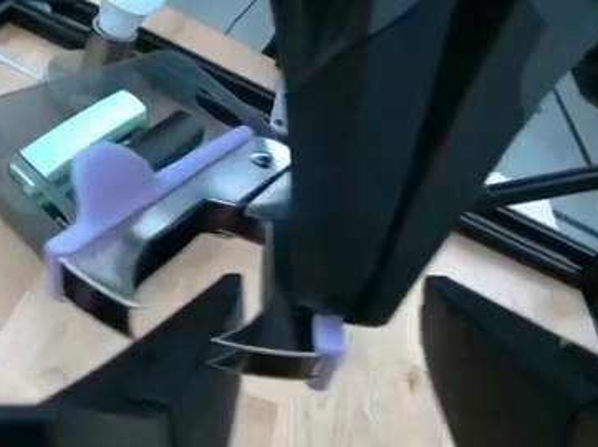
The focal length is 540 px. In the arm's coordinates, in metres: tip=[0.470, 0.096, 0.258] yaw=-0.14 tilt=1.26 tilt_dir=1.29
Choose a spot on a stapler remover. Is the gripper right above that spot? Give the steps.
Stapler remover: pixel (159, 201)
Spot straight below the gripper: (328, 291)
Error right in the image ≈ -0.039 m
Error up in the image ≈ -0.004 m
Image right, in the arm's axes = (cos(yaw), sin(yaw)) = (cos(-0.14), sin(-0.14)) = (0.990, -0.140)
Image up, in the arm's axes = (-sin(yaw), cos(yaw)) = (0.140, 0.990)
Move = error right · image right + error up · image up = -0.039 · (0.990, -0.140) + (-0.004) · (0.140, 0.990) = (-0.039, 0.002) m
New position = tip + move = (0.470, 0.096) + (-0.039, 0.002) = (0.431, 0.098) m
Length of the move = √((-0.039)² + 0.002²) = 0.039 m
Lined up (within 0.02 m)? 0.039 ≥ 0.02, so no
